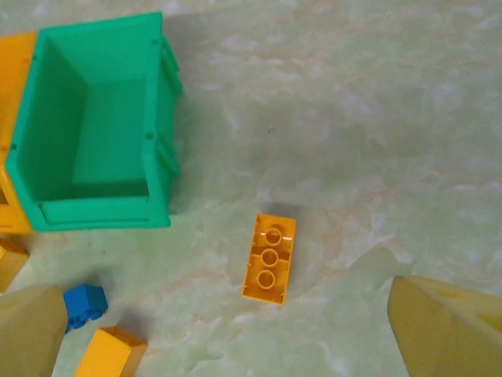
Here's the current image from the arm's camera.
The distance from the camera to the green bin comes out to 28.8 centimetres.
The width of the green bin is 13.2 centimetres.
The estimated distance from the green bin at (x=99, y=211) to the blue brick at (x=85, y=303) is 7.0 centimetres.
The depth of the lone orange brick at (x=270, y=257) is 27.3 centimetres.
